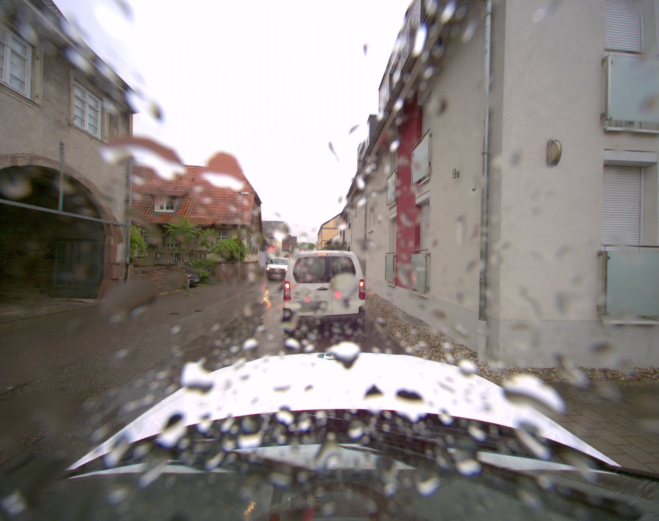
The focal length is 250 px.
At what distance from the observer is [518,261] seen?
372 centimetres

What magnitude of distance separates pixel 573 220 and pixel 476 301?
6.07 ft

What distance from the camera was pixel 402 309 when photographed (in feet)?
25.5

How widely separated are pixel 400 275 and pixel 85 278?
1043cm

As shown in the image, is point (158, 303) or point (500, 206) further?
point (158, 303)

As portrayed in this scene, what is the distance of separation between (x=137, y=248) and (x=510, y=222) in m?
12.7

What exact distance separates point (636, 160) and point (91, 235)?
1357 cm

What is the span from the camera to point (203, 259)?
681 inches

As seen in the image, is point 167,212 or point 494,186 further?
point 167,212

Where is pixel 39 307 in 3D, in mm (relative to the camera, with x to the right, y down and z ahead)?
(-8197, 1343, 6855)

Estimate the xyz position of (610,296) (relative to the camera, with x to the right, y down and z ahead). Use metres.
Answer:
(4.27, 0.57, 3.82)

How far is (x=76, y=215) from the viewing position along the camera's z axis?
701 cm

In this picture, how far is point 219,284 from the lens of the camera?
50.5 feet

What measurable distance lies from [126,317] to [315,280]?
16.7 feet

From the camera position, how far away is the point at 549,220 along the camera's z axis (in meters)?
3.75

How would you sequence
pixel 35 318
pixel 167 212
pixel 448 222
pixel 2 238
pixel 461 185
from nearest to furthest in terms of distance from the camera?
pixel 461 185
pixel 448 222
pixel 35 318
pixel 2 238
pixel 167 212

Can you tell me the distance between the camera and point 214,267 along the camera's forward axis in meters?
17.0

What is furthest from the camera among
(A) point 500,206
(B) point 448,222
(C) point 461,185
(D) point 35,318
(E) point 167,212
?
(E) point 167,212

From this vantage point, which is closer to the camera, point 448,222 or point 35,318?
point 448,222

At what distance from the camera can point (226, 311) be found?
7658 mm

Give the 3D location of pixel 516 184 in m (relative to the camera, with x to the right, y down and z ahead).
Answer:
(2.75, -1.10, 3.71)

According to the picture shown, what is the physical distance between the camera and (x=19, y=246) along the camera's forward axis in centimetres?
811

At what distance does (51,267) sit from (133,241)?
2.32 meters
